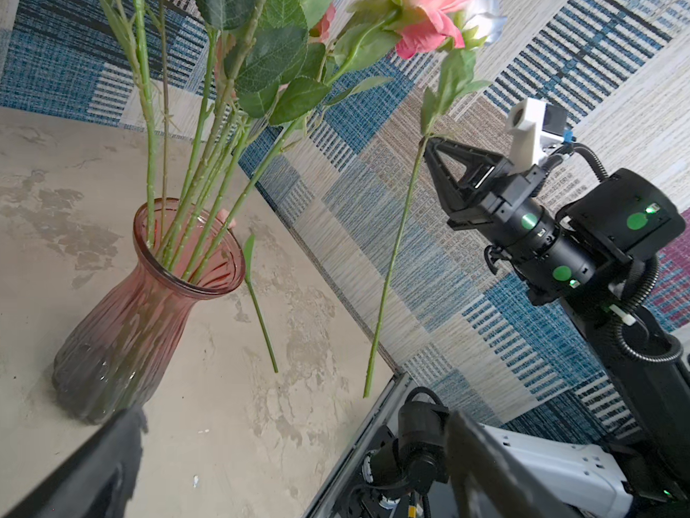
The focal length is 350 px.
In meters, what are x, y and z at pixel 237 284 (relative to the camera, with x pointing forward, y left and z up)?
(0.276, 0.090, -0.019)

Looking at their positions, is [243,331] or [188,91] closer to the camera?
[243,331]

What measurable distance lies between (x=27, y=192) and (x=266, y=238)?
1.476 ft

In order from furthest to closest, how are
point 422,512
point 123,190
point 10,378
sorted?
1. point 422,512
2. point 123,190
3. point 10,378

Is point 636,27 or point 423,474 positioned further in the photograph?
point 636,27

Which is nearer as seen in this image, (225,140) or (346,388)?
(225,140)

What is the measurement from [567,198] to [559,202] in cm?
1.4

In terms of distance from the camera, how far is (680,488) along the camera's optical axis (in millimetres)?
447

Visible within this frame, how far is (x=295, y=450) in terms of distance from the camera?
0.493 metres

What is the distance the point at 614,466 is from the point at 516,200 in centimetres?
35.7

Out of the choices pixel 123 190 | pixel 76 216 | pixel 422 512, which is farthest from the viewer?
pixel 422 512

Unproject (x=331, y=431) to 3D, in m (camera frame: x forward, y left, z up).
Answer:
(0.567, 0.027, -0.252)

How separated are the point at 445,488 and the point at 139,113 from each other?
0.919 metres

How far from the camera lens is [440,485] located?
665mm

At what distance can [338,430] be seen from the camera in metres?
0.581

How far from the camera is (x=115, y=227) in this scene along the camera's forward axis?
0.488 meters

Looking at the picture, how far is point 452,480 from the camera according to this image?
10.6 cm

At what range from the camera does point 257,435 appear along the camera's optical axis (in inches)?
18.15

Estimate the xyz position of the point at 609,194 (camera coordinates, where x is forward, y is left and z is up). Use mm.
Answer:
(370, -249, 60)

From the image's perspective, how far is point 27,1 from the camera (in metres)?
0.420

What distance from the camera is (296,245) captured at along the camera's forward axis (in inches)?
34.37

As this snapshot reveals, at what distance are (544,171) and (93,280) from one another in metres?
0.534

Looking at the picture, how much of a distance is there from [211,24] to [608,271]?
0.406 m
